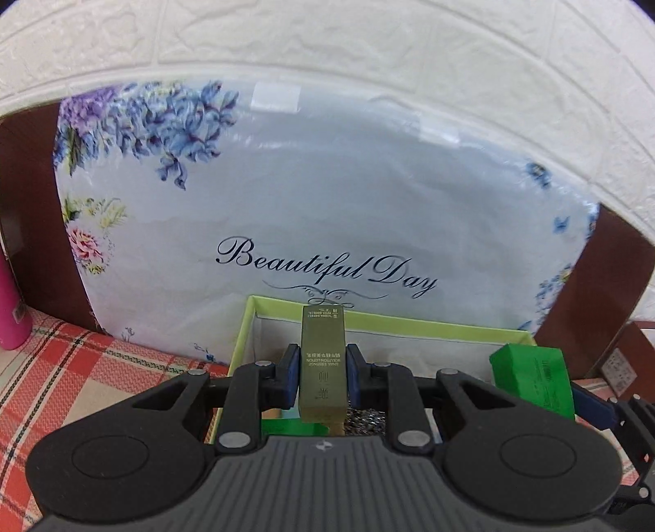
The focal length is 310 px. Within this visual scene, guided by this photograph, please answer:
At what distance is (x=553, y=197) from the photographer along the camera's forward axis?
0.187 metres

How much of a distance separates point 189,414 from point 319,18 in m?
0.221

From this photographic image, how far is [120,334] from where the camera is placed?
279mm

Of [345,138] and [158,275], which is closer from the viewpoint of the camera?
[345,138]

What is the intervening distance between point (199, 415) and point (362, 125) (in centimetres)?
17.2

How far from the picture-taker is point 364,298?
0.791 feet

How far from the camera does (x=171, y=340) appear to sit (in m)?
0.276

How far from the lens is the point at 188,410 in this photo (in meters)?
0.070

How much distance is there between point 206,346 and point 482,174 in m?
0.283

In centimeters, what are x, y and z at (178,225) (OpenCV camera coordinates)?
(-10.6, -3.8, 20.2)

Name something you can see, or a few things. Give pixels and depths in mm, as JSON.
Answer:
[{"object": "lime-green storage box", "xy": [409, 327], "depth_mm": 250}, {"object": "olive carton", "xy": [322, 364], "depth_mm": 130}]

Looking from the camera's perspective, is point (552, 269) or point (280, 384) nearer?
point (280, 384)

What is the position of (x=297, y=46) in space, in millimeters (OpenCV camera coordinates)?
(-17, -151, 157)

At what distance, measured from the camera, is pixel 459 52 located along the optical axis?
0.501 ft

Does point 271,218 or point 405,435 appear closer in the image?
point 405,435

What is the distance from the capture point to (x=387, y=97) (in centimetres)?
17.3

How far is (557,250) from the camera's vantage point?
0.700 ft
